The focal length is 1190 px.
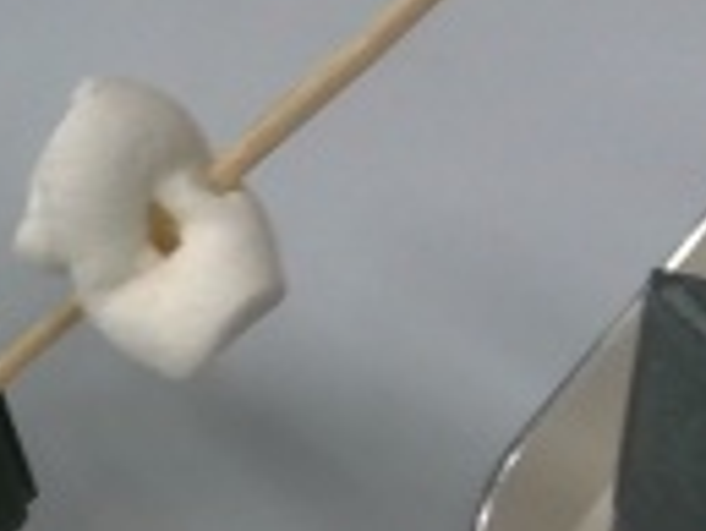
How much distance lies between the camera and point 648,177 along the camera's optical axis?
0.776 feet

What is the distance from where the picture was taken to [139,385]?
0.866 feet

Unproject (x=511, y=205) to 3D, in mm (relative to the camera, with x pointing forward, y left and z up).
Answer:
(247, -31, 12)

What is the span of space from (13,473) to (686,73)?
17.5cm

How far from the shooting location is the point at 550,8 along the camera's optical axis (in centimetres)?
27.5

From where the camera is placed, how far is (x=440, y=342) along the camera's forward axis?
0.235 meters

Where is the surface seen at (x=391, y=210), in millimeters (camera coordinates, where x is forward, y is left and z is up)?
(260, -7, 12)

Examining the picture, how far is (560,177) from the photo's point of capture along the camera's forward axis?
246 millimetres

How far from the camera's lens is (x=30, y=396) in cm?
27.7

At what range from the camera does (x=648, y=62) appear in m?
0.254

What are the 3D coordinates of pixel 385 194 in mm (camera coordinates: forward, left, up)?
(265, -6, 15)

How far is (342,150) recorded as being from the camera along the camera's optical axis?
27.9 cm

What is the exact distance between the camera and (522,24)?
276 millimetres
